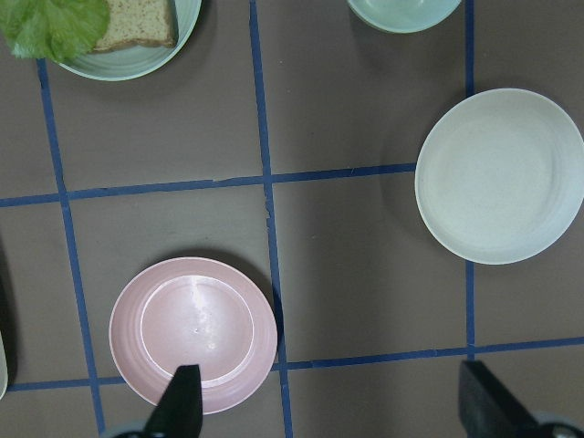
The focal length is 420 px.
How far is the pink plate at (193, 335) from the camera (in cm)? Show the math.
Actual size ≈ 20.7 cm
Opposite edges: (110, 318), (276, 350)
Size in pixels = √((276 - 110)² + (350 - 318)²) = 169 px
Distance from the camera = focal length · actual size / size in pixels = 420 · 20.7 / 169 = 51.4 cm
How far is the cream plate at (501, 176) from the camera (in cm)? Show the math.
Actual size ≈ 20.3 cm
Opposite edges: (499, 88), (499, 264)
Size in pixels = 264 - 88 = 176 px
Distance from the camera = focal length · actual size / size in pixels = 420 · 20.3 / 176 = 48.4 cm
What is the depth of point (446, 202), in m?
0.506
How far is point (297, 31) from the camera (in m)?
0.477
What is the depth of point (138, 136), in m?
0.492
